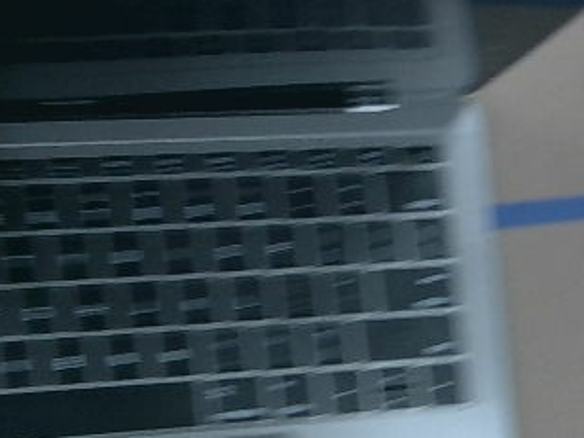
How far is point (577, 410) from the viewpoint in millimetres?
355

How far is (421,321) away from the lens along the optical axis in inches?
13.77

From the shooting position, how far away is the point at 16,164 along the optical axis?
1.103 feet

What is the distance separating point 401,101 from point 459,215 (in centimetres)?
5.1

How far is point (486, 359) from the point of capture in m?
0.352

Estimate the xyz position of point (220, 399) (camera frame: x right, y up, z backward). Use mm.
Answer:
(-28, -70, -338)

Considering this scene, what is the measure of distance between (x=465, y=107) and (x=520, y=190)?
0.040 m

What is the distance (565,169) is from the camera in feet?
1.194

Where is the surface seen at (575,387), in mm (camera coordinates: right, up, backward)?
(114, -68, -356)

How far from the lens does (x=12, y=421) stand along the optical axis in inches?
12.93

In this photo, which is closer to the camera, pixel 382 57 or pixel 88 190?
pixel 382 57

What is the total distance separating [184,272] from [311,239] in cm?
5.1

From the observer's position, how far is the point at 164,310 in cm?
33.8

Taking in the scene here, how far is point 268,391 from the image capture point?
1.115 ft

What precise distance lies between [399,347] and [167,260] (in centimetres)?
9.7

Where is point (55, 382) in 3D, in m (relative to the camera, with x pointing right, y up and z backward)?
(-0.091, -0.063, -0.331)

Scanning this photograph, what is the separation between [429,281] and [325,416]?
0.221 feet

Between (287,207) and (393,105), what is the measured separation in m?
0.059

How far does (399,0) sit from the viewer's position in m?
0.275
